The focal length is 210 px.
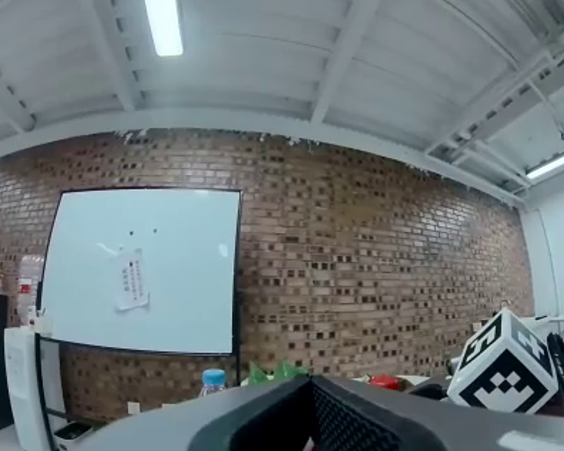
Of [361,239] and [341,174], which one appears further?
[341,174]

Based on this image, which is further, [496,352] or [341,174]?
[341,174]

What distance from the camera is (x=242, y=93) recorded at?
1963 millimetres

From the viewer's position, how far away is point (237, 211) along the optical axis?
4.024 ft

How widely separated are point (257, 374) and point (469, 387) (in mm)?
361

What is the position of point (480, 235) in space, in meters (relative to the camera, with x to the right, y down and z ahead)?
(2.359, 0.000, 1.975)

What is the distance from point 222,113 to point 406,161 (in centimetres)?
184.7

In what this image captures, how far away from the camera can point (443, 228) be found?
186.4 cm

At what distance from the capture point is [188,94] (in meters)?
1.928

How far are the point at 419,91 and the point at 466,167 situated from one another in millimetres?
1589

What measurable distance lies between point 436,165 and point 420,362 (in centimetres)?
214.5

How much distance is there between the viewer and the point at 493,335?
111 millimetres

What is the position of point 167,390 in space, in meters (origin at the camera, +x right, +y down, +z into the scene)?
(-0.774, 1.001, 1.043)

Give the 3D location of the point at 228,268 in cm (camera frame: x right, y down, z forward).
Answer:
(-28.1, 21.6, 109.9)

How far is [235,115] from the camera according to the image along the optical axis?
1.891m

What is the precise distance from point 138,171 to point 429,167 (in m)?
2.790

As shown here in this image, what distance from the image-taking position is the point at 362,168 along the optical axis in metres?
1.921

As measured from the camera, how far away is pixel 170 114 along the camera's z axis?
180.0 cm

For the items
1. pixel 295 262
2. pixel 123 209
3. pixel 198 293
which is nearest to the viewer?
pixel 198 293

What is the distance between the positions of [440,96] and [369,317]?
86.62 inches

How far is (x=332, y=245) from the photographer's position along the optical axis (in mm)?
1576

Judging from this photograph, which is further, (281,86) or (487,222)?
(487,222)

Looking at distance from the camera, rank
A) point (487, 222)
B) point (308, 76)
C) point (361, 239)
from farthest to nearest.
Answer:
point (487, 222), point (308, 76), point (361, 239)
